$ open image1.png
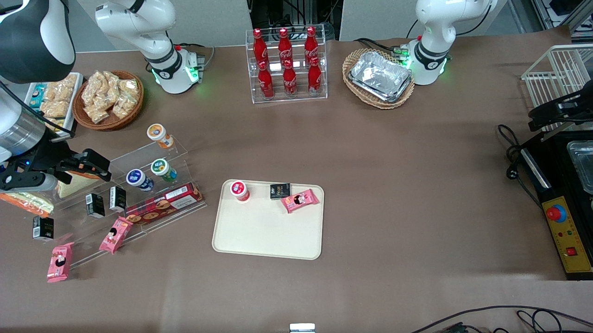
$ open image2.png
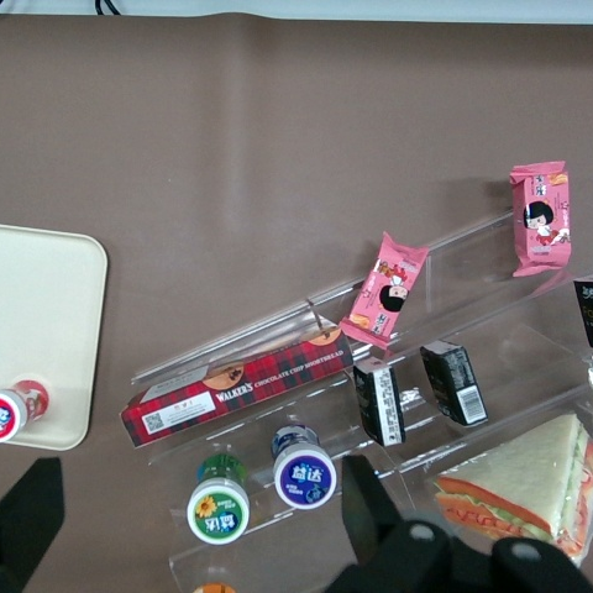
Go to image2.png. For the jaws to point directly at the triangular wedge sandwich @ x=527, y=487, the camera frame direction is down.
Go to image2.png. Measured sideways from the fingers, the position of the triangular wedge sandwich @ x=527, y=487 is nine inches to the right.
